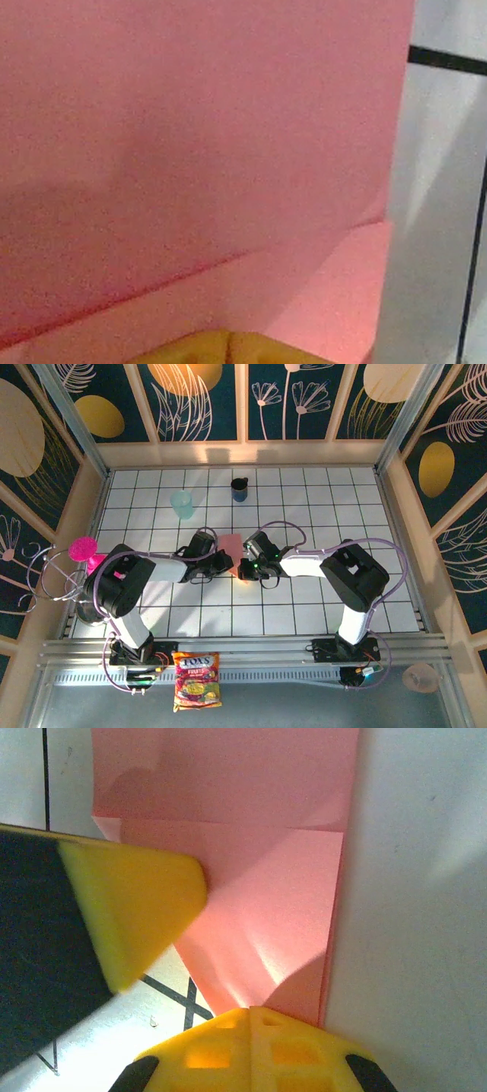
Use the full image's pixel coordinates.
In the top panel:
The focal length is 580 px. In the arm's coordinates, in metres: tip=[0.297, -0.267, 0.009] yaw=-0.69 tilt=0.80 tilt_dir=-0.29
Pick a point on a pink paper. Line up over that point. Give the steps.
Pink paper: pixel (88, 13)
Spot straight below the gripper: (217, 354)
Error right in the picture ~ -0.022 m
Error up in the picture ~ 0.055 m
Picture right, in the arm's axes = (cos(yaw), sin(yaw)) = (cos(-0.69), sin(-0.69)) = (0.771, -0.637)
Picture up, in the arm's axes = (-sin(yaw), cos(yaw)) = (0.637, 0.771)
Move = error right * picture right + error up * picture up = -0.022 * (0.771, -0.637) + 0.055 * (0.637, 0.771) = (0.018, 0.056) m
New position = tip + move = (0.297, -0.267) + (0.018, 0.056) = (0.315, -0.211) m
Distance to move = sqrt(0.018**2 + 0.056**2) = 0.059 m
Lined up before moving (within 0.02 m)? 0.059 >= 0.02, so no
